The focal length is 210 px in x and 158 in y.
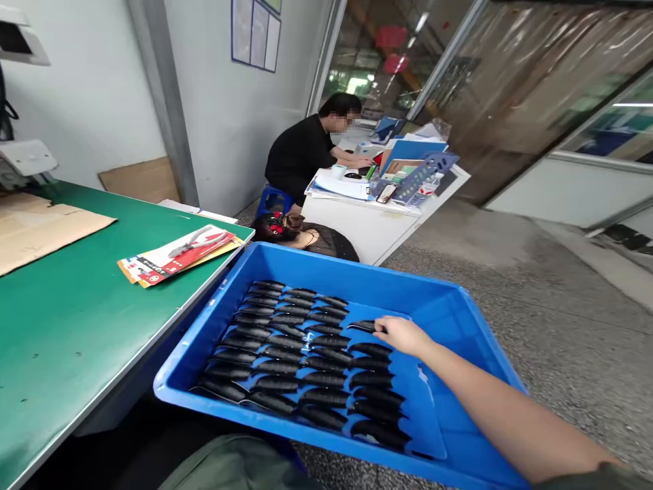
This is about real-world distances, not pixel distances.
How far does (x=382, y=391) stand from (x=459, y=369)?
8.77 inches

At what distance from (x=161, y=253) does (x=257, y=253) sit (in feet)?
0.823

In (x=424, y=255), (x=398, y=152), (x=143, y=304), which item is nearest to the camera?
(x=143, y=304)

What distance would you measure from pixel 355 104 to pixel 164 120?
115.7cm

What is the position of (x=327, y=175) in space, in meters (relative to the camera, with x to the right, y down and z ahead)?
(-0.007, -0.539, 1.269)

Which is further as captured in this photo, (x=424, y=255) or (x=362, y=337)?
(x=424, y=255)

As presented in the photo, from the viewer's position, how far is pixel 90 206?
0.410 metres

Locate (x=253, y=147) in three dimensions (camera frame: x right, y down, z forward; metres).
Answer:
(-0.659, -1.164, 1.797)

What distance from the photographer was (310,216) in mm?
1195

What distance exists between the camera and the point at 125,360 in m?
0.220

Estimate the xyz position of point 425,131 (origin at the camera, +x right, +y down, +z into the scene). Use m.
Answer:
(0.473, -0.761, 1.214)

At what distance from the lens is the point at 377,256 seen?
1.376 m

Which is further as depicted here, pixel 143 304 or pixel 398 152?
pixel 398 152

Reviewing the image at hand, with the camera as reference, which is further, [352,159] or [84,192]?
[352,159]

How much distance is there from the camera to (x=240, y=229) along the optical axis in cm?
49.6

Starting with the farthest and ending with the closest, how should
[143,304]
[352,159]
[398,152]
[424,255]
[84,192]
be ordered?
[424,255] > [352,159] > [398,152] > [84,192] > [143,304]

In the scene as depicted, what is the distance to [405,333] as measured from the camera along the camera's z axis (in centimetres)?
49.8

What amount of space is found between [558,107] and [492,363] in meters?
3.956

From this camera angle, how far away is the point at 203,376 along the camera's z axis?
41.4 centimetres

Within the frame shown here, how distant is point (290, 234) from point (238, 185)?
140.5cm

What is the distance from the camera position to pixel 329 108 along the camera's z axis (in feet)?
4.513

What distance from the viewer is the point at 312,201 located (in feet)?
3.759

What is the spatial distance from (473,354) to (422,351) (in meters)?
0.142
